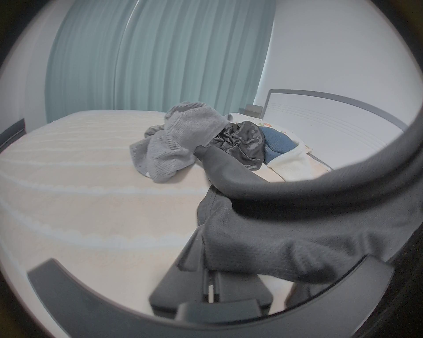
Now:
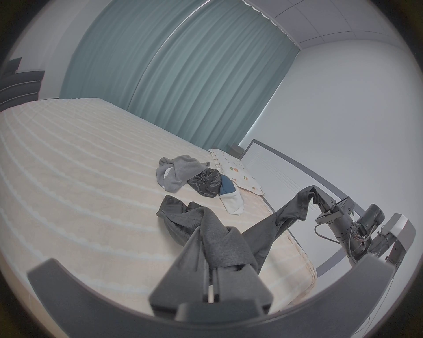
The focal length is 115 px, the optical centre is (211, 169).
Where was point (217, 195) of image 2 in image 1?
[263, 164]
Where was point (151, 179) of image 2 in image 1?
[124, 167]
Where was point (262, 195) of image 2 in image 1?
[308, 152]
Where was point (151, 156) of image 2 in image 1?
[133, 135]
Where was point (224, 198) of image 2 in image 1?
[279, 165]
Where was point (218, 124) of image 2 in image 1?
[221, 87]
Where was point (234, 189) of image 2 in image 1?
[293, 144]
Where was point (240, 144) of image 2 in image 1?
[255, 103]
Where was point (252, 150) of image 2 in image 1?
[274, 102]
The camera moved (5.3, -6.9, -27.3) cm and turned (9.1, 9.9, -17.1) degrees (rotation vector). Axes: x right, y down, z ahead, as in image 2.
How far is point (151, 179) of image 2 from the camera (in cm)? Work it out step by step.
Same point in image 1: (124, 167)
Lens distortion: too large to triangulate
Depth ≈ 42.5 cm
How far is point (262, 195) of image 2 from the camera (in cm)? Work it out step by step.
Same point in image 1: (308, 152)
Lens distortion: too large to triangulate
Depth ≈ 98.0 cm
